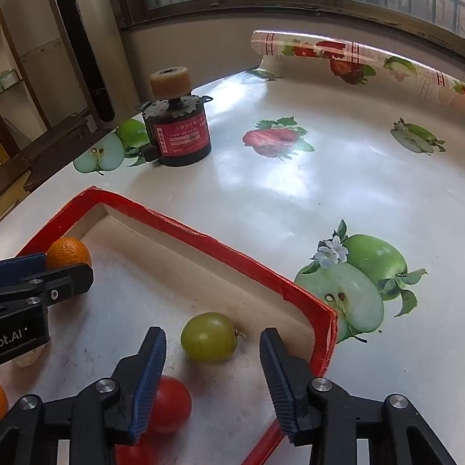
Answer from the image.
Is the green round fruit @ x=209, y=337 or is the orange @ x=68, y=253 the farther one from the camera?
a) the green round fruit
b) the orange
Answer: b) the orange
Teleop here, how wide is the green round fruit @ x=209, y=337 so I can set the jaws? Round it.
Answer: 1 inch.
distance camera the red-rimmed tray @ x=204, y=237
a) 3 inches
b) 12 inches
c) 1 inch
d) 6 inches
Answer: d) 6 inches
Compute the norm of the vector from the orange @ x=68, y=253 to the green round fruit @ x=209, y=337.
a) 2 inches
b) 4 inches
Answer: b) 4 inches
